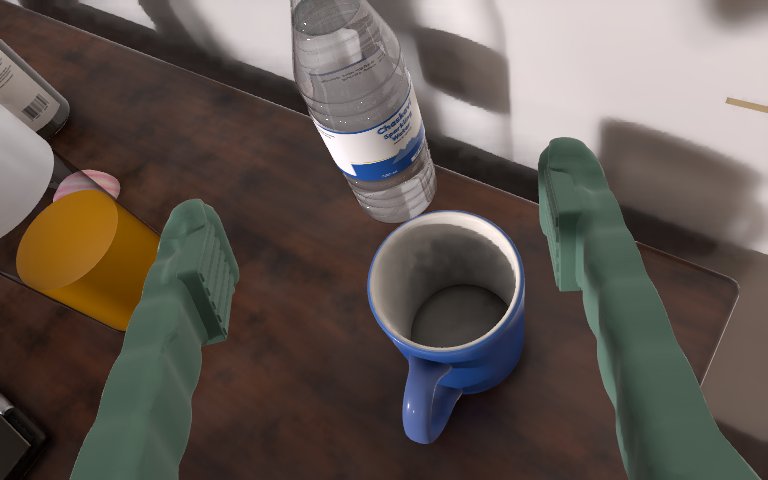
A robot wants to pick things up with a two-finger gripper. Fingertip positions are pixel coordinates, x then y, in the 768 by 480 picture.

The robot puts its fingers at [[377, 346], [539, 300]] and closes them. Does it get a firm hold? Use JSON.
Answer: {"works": true}

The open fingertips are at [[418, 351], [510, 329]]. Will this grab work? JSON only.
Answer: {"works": false, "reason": "too_narrow"}

